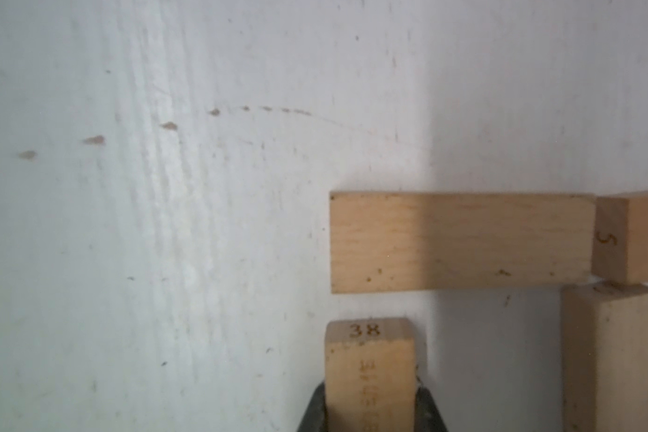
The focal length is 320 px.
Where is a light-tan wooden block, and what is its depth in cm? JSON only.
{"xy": [405, 242], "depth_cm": 8.3}
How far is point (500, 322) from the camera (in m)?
0.104
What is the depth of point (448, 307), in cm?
10.1
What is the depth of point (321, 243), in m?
0.092
